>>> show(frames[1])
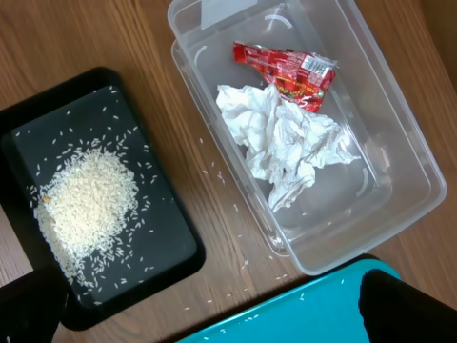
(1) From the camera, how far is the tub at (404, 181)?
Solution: Approximately 15.5 inches.
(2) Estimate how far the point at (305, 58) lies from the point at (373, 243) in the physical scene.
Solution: Approximately 9.1 inches.
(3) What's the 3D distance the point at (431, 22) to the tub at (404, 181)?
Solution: Approximately 9.9 inches.
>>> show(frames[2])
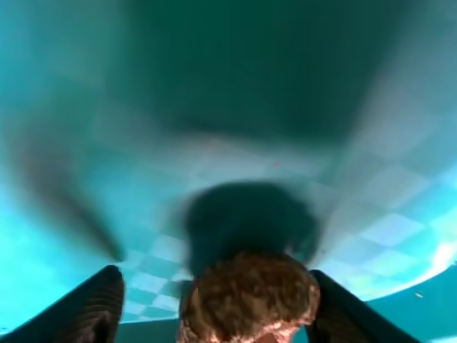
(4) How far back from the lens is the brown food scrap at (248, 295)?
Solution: Approximately 2.6 inches.
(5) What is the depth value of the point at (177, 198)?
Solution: Approximately 3.0 inches.
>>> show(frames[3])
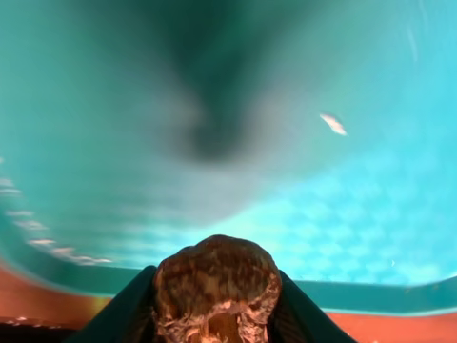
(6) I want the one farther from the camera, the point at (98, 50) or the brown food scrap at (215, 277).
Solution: The point at (98, 50).
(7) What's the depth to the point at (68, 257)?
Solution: Approximately 7.7 inches.
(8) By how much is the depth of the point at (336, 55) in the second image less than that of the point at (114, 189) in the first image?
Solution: 13.3 inches.
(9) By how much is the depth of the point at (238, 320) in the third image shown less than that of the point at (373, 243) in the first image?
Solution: 9.7 inches.
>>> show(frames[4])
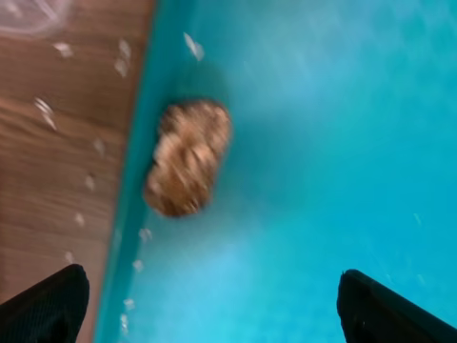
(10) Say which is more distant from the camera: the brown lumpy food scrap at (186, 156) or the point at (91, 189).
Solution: The point at (91, 189).
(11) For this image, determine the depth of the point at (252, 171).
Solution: Approximately 7.3 inches.
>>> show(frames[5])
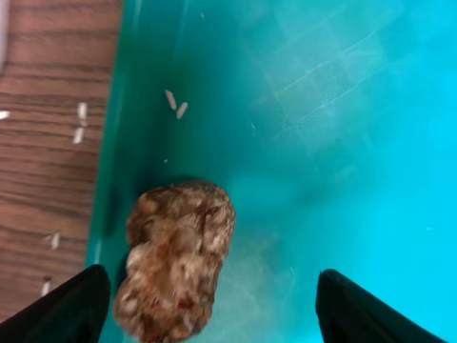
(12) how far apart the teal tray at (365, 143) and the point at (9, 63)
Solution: Approximately 5.3 inches.
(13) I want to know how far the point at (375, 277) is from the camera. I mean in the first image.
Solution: Approximately 3.6 inches.
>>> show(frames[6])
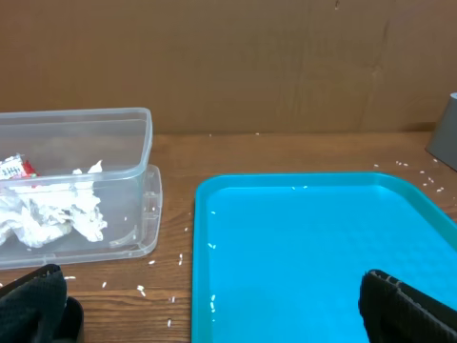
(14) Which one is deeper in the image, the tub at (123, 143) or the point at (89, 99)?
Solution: The point at (89, 99).
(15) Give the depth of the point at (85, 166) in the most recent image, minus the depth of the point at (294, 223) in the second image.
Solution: 15.0 inches.
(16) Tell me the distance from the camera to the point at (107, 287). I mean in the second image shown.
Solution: Approximately 3.2 inches.
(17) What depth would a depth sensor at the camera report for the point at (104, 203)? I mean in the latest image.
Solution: Approximately 11.6 inches.
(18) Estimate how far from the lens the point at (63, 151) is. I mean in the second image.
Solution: Approximately 2.6 inches.
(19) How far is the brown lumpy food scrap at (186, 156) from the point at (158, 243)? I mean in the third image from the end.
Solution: Approximately 2.8 inches.
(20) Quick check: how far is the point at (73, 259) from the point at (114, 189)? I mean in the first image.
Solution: Approximately 4.0 inches.
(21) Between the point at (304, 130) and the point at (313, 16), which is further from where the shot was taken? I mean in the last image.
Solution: The point at (304, 130).
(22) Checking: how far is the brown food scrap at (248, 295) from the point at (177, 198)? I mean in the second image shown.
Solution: Approximately 1.1 inches.
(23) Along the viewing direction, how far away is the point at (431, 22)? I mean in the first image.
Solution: Approximately 18.2 inches.
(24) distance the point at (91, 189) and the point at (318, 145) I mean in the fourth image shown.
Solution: Approximately 5.4 inches.
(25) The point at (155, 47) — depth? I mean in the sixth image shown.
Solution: Approximately 21.0 inches.
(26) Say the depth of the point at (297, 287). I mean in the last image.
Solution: Approximately 11.8 inches.
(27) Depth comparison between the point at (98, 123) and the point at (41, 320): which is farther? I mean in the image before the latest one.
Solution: The point at (98, 123).
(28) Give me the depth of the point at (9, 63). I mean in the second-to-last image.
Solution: Approximately 4.3 inches.
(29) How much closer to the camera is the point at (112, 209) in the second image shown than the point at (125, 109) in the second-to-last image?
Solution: 1.1 inches.
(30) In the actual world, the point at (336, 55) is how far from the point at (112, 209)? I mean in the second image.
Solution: Approximately 2.5 inches.
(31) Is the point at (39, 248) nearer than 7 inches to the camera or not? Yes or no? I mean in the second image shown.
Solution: Yes.
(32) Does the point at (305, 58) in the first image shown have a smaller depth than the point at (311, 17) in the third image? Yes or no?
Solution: No.
